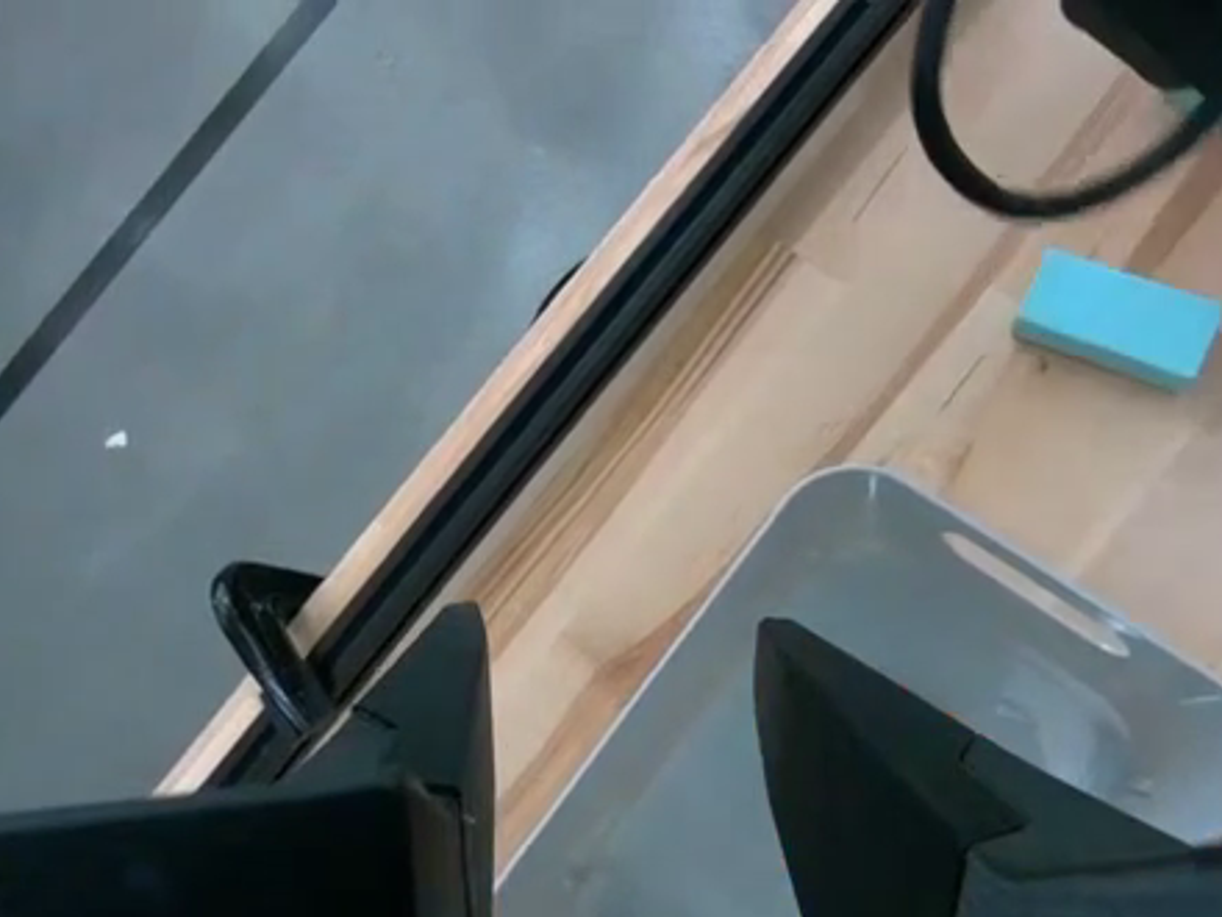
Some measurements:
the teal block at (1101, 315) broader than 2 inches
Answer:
no
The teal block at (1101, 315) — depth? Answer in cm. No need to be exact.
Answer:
approximately 31 centimeters
